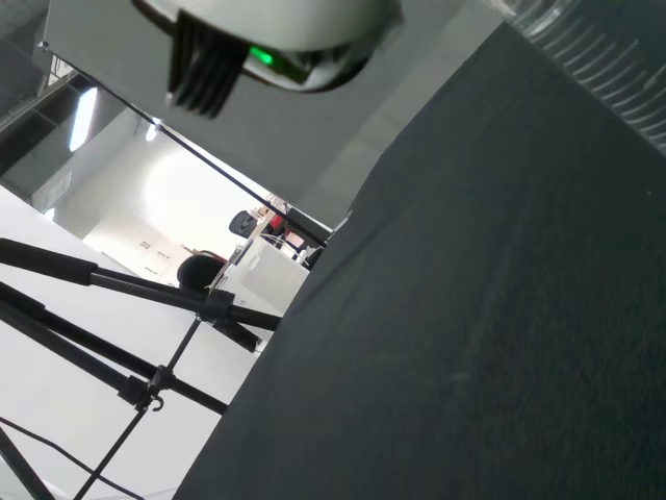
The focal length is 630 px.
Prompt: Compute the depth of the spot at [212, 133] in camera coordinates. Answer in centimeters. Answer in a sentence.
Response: In camera coordinates, the spot at [212, 133] has a depth of 213.4 cm.

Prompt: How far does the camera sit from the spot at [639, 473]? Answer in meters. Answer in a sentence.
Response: The spot at [639, 473] has a depth from the camera of 0.139 m.

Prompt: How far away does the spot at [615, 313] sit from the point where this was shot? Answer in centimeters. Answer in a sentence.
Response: The distance from the camera to the spot at [615, 313] is 18.5 cm.

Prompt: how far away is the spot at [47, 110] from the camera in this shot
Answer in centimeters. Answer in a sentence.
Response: The spot at [47, 110] lies at roughly 636.2 cm from the camera.

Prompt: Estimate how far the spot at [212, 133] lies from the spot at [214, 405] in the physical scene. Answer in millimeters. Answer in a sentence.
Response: The distance separating the spot at [214, 405] and the spot at [212, 133] is roughly 1266 mm.

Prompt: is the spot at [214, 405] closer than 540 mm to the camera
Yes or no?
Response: No

